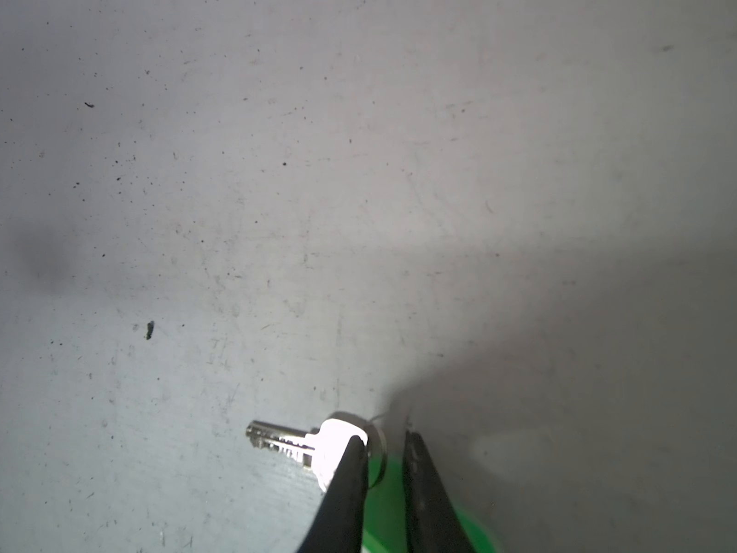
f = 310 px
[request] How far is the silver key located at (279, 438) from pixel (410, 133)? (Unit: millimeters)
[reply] 115 mm
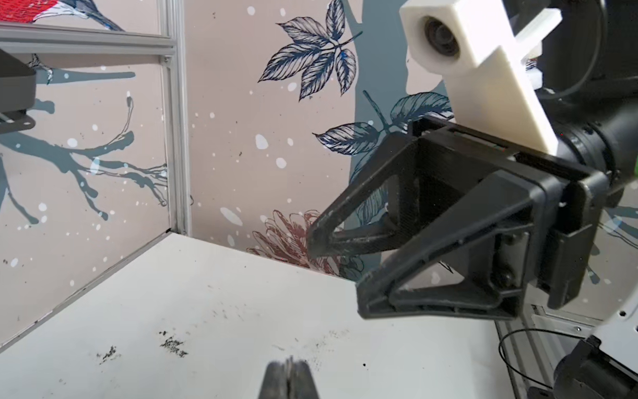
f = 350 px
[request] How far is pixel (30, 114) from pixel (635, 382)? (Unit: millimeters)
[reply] 815 mm
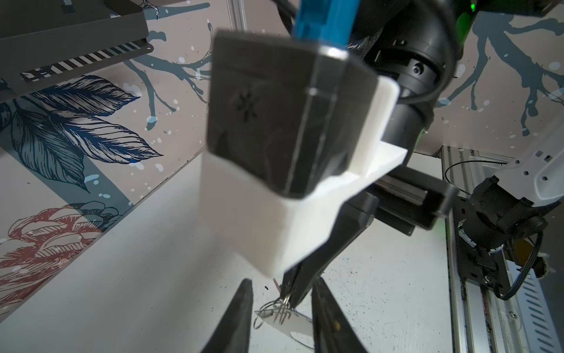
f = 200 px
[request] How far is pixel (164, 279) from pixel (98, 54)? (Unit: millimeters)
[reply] 387 mm
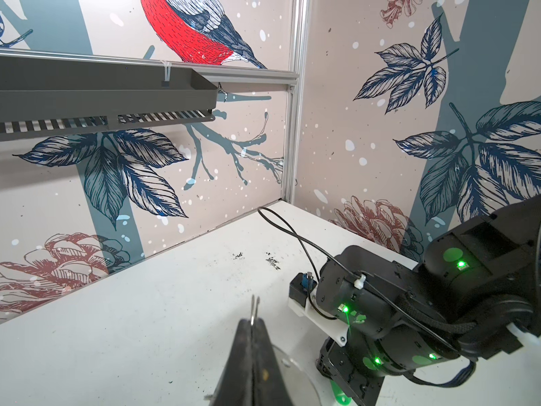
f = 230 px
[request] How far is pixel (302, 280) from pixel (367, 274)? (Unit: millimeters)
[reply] 129 mm
